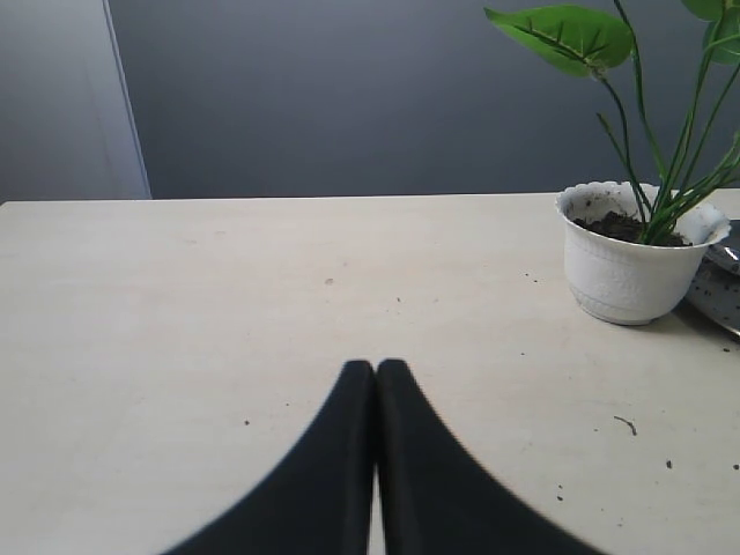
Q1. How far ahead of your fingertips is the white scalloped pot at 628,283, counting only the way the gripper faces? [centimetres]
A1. 32 cm.

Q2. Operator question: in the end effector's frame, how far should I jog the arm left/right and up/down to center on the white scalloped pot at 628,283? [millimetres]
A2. Right by 205 mm and down by 112 mm.

